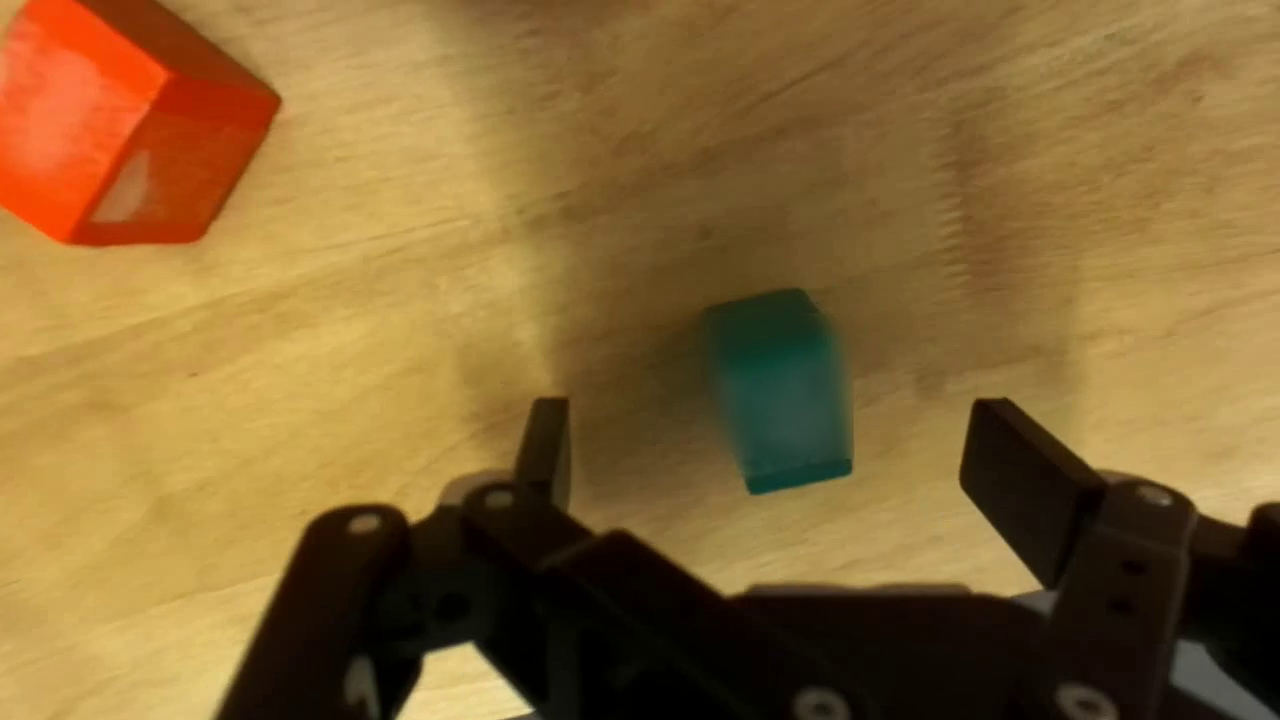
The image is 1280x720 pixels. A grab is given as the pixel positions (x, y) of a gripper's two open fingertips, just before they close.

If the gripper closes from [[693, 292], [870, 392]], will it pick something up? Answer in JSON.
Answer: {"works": true}

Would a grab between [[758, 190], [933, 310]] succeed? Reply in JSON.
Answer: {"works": false, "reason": "misses"}

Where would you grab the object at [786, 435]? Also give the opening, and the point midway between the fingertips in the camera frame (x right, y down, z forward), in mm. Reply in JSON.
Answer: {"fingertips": [[667, 392], [866, 350]], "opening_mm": 48, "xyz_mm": [29, 2, 175]}

